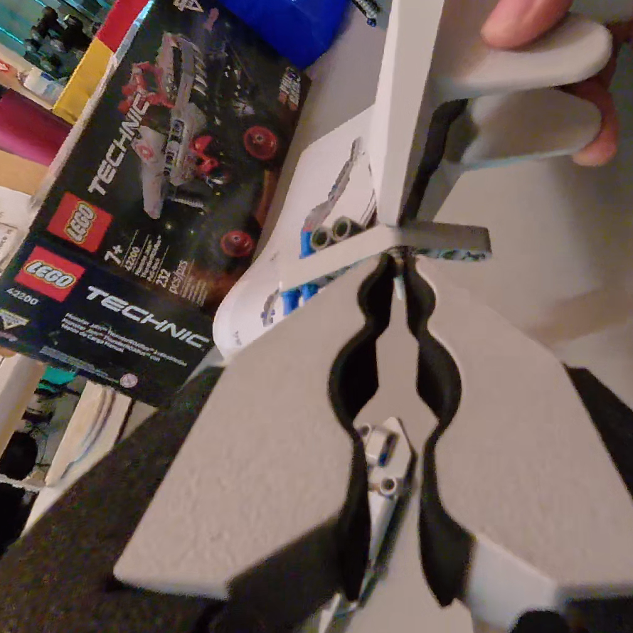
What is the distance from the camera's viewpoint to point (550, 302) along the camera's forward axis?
0.204 m

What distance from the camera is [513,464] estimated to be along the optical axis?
0.075 meters

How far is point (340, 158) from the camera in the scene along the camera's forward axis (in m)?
0.416

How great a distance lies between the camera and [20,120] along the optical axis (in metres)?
0.626

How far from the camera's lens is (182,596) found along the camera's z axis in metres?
0.066

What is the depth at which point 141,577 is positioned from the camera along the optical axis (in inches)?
2.67

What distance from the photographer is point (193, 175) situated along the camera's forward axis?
446mm

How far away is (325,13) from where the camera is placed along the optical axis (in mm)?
531
